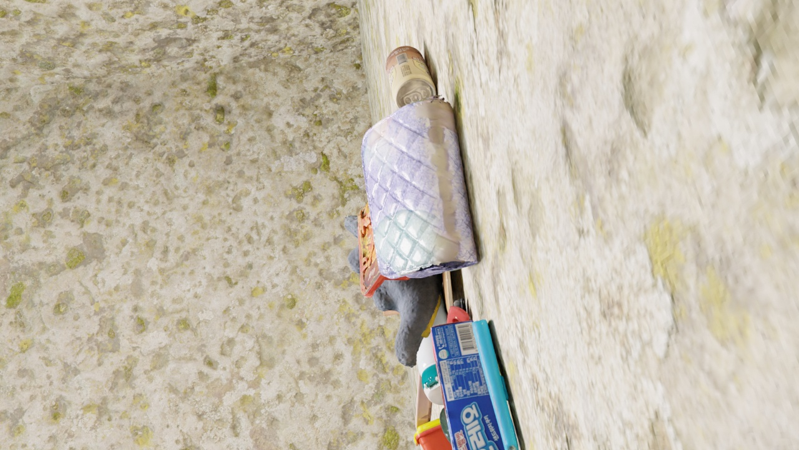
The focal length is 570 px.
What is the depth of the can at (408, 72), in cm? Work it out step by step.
Edge pixels: (400, 47), (417, 101)
Real size across the line of sight ~ 8.0 cm
Size in the image = sqrt((417 - 400)**2 + (101 - 47)**2) = 57 px
Distance from the camera = focal length * real size / size in the image = 570 * 8.0 / 57 = 80.0 cm
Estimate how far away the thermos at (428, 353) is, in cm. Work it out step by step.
Edge pixels: (441, 301), (437, 404)
Real size across the line of sight ~ 16.8 cm
Size in the image = sqrt((441 - 437)**2 + (404 - 301)**2) = 103 px
Distance from the camera = focal length * real size / size in the image = 570 * 16.8 / 103 = 93.0 cm
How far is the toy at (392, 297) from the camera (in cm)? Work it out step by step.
Edge pixels: (344, 221), (415, 360)
Real size across the line of sight ~ 25.8 cm
Size in the image = sqrt((415 - 344)**2 + (360 - 221)**2) = 156 px
Distance from the camera = focal length * real size / size in the image = 570 * 25.8 / 156 = 94.3 cm
